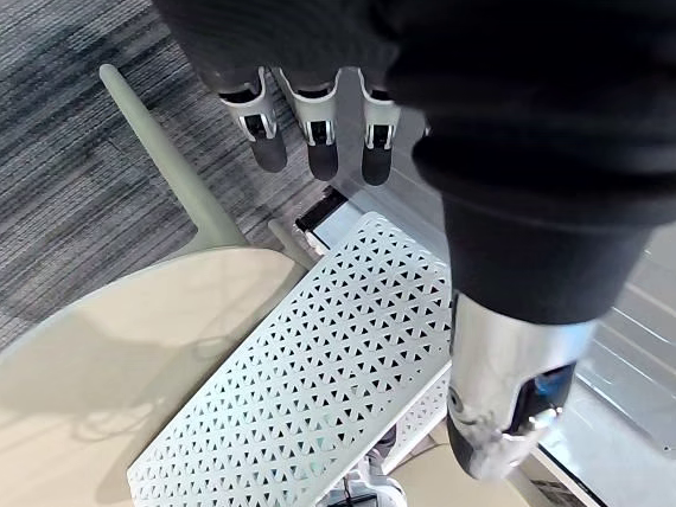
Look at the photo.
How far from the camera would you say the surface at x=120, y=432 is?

285 millimeters

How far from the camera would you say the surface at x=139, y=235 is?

689 millimeters

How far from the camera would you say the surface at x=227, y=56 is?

69 millimeters

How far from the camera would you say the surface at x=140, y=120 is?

411 millimeters

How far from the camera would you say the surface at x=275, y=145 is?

159 millimeters

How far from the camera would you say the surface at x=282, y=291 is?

296 millimeters

